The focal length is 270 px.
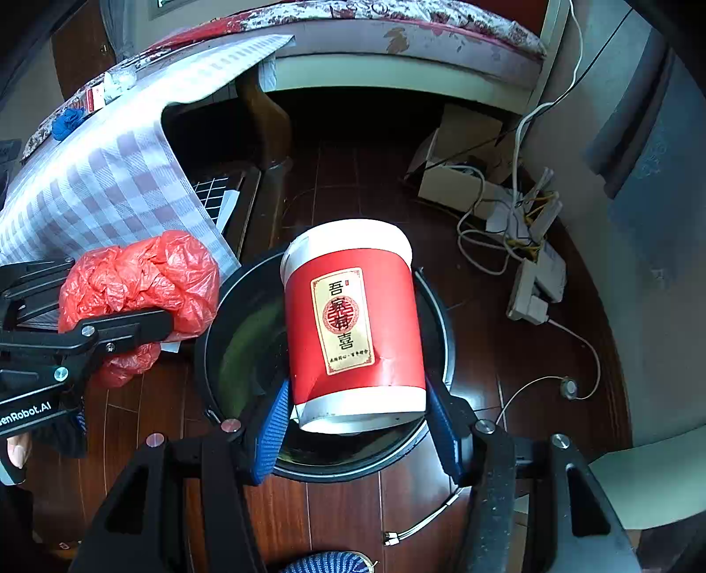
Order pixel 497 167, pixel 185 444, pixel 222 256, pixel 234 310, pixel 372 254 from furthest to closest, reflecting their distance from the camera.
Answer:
pixel 497 167 → pixel 234 310 → pixel 222 256 → pixel 372 254 → pixel 185 444

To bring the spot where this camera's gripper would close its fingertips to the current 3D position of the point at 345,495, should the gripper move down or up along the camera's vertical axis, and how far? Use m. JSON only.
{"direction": "down", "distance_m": 0.277}

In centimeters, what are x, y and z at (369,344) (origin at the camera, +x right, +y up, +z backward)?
(0.5, -1.4, -9.4)

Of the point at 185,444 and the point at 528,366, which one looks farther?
the point at 528,366

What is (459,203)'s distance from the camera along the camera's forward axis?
2.066 feet

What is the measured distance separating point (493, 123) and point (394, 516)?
1020 mm

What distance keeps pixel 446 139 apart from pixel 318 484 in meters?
0.949

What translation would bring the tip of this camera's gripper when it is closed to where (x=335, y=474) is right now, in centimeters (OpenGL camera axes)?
(-1.7, -9.5, -4.9)

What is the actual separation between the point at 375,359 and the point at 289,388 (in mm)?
39

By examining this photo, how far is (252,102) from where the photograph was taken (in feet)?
1.434

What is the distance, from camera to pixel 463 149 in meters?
0.719

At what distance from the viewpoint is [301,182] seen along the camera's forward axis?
0.706 m

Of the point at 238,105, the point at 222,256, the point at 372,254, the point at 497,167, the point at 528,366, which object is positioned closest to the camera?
the point at 372,254

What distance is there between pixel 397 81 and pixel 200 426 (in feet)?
2.945

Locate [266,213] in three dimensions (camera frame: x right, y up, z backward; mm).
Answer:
(-188, 188, -526)

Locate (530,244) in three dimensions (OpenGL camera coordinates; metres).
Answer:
(0.435, 0.146, -0.564)

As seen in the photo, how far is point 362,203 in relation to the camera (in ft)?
2.189

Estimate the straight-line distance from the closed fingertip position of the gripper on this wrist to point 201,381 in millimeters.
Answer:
165

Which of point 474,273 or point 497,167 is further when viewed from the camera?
point 497,167

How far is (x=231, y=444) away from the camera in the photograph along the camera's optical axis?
6.6 centimetres

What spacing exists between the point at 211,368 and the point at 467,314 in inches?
18.67

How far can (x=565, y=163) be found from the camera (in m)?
0.507

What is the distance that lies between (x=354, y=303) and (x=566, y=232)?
30.61 inches

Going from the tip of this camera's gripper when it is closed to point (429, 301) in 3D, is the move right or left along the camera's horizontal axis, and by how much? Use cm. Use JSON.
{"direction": "right", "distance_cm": 7.0}

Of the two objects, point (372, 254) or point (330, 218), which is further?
point (330, 218)

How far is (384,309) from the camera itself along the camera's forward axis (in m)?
0.100

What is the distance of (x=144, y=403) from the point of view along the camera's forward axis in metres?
0.403
